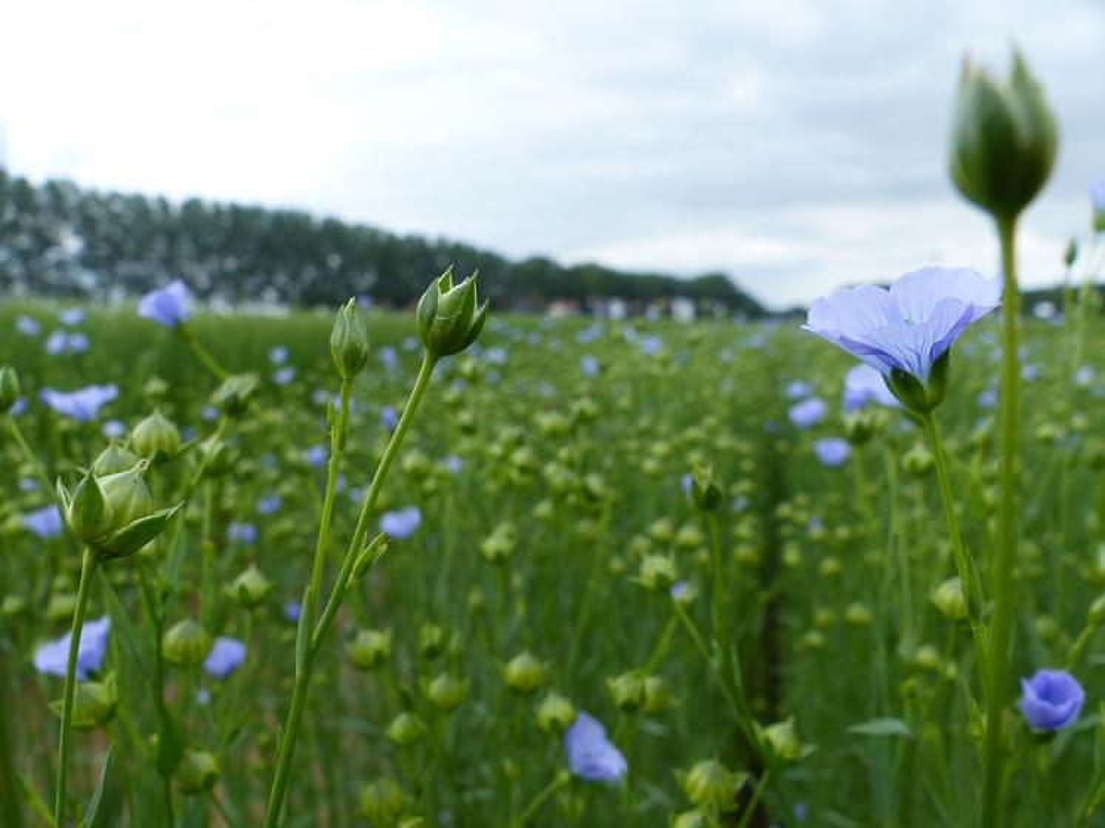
depth reading for the green stem at [336, 598]: 6.9 in
the blue flower in background at [906, 318] real-world length: 0.9 in
the blue flower in background at [906, 318] distance from lens: 7.3 in
